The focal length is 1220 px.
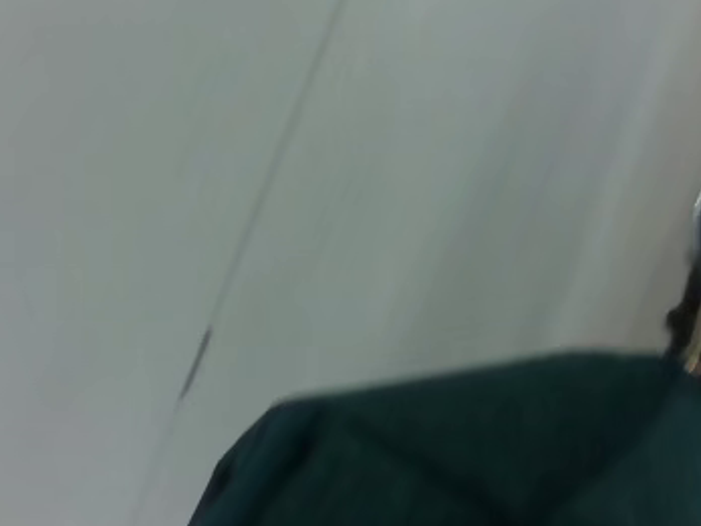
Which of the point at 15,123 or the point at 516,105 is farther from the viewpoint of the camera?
the point at 516,105

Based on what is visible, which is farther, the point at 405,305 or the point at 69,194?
the point at 405,305

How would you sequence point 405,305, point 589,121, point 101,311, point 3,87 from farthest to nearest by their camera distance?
point 589,121 > point 405,305 > point 101,311 > point 3,87

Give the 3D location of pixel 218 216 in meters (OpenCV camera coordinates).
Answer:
(-0.072, -0.025, 0.665)

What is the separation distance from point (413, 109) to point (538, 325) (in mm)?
434

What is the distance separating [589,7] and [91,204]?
1.850 ft

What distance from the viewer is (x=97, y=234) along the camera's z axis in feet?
1.917

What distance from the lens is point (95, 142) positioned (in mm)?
558

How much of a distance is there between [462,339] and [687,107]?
18.59 inches

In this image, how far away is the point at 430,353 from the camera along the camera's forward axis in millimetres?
989

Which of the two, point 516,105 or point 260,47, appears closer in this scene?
point 260,47

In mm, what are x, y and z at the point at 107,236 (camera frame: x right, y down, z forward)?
(-118, -13, 591)

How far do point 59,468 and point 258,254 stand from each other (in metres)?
0.170

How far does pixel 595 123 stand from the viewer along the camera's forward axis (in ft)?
3.663

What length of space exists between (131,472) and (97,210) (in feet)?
0.598

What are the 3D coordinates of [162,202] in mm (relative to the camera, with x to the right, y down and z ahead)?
(-96, -31, 618)

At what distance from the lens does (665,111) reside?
1.287 metres

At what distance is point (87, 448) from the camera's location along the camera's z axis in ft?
2.113

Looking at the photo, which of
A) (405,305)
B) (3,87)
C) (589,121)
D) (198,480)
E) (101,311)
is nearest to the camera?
(3,87)

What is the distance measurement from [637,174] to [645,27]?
193 millimetres

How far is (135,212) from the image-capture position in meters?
0.602

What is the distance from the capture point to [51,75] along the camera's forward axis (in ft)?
1.702

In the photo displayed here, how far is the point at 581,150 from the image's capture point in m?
1.110
